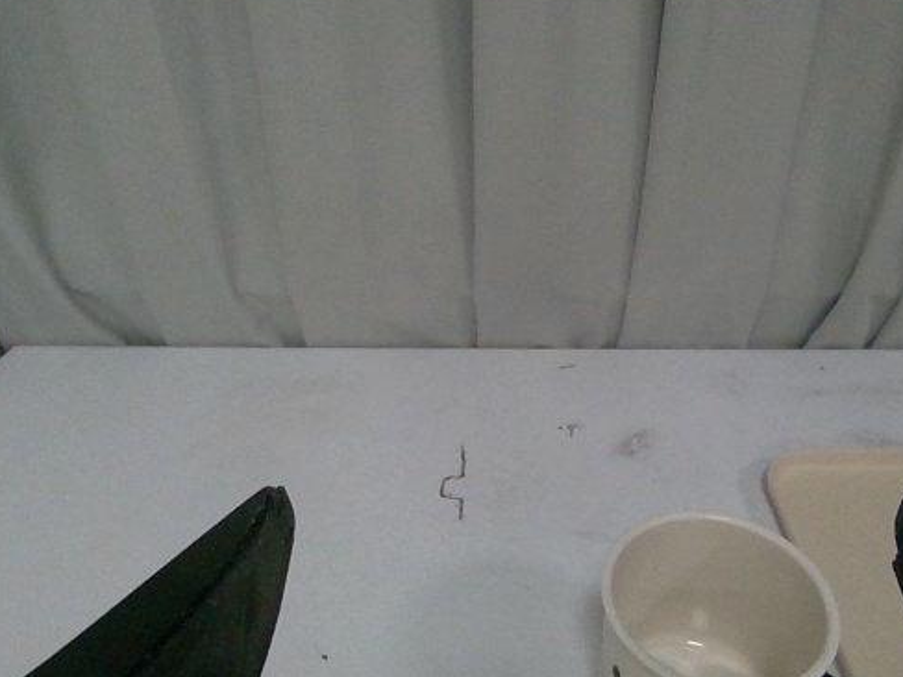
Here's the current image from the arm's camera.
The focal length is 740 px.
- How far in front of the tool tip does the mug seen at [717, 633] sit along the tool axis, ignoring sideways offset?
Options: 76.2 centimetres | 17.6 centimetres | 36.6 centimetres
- 17.6 centimetres
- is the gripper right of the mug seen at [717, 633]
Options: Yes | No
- No
